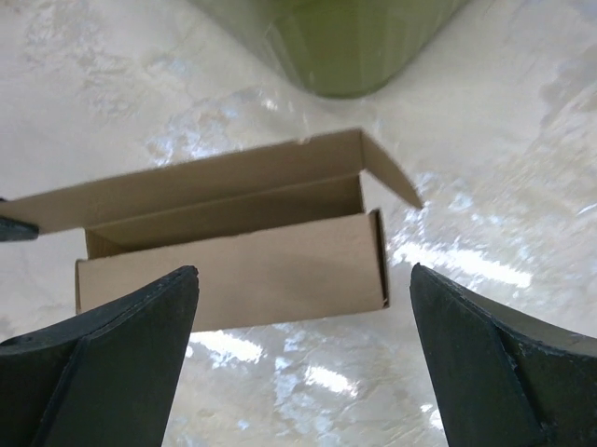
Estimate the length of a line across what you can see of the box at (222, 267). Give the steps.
True size ≈ 8.8 cm
Edge pixels: (201, 160), (234, 327)
Size in the image = √((234 - 201)² + (327 - 160)²) = 170 px
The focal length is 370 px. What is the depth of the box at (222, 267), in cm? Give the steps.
Depth = focal length · true size / size in the image = 370 · 8.8 / 170 = 19.2 cm
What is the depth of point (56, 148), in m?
0.350
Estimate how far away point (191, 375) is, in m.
0.288
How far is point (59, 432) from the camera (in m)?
0.069
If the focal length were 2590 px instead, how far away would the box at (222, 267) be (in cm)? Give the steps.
Depth = focal length · true size / size in the image = 2590 · 8.8 / 170 = 134.1 cm
